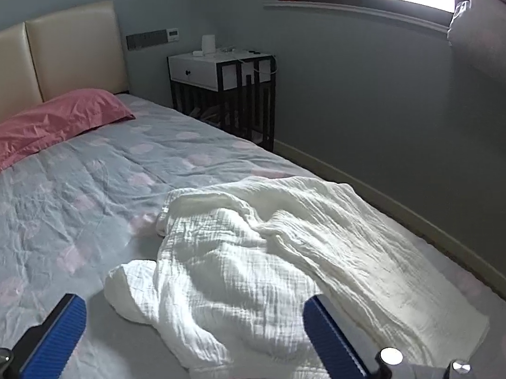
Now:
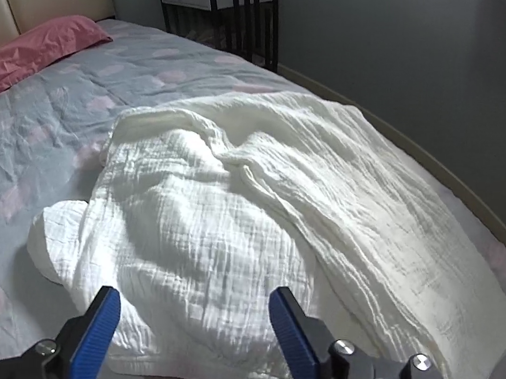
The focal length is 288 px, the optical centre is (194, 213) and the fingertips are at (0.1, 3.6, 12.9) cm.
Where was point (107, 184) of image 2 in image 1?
[170, 248]
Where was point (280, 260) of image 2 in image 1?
[308, 294]
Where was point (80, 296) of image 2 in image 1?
[169, 328]
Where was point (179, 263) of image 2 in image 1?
[243, 301]
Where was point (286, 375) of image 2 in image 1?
[320, 364]
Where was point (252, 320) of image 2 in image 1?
[296, 330]
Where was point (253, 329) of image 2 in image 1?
[297, 336]
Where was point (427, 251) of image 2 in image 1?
[405, 283]
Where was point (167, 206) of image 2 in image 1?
[227, 264]
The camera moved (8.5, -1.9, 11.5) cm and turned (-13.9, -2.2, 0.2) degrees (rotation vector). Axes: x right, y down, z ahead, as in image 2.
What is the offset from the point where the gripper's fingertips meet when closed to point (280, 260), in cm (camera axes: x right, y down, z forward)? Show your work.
In image 1: (308, 294)
Lens distortion: too large to triangulate
Depth: about 22.3 cm
Right of the camera: about 6.9 cm
Down from the camera: about 3.8 cm
Offset = (right, down, depth) - fingertips = (6.9, 3.8, 22.3) - (0.1, 3.6, 12.9) = (6.8, 0.2, 9.4) cm
If I closed now, would that point be between the fingertips? no
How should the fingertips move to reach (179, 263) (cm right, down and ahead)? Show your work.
In image 1: (243, 301)
Lens distortion: small
With the camera's turn undone = (243, 301) rotated by (13.9, 2.2, -0.2) degrees = (252, 229)
Parallax in x = 252 - 179 = 73 px
Pixels from centre = 252 - 194 = 58 px
Depth = (focal length * move right - pixels from centre * move ahead) / parallax = (288 * 8.5 - 58 * 11.5) / 73 = (2448 - 667) / 73 = 1781 / 73 = 24.4 cm
Right of the camera = (x - centre x) * depth / focal length = (179 - 194) * 24.4 / 288 = -1.3 cm
Down from the camera = (y - centre y) * depth / focal length = (263 - 213) * 24.4 / 288 = 4.2 cm
Offset = (right, down, depth) - fingertips = (-1.3, 4.2, 24.4) - (0.1, 3.6, 12.9) = (-1.4, 0.6, 11.5) cm
If I closed now, would that point be between the fingertips? no
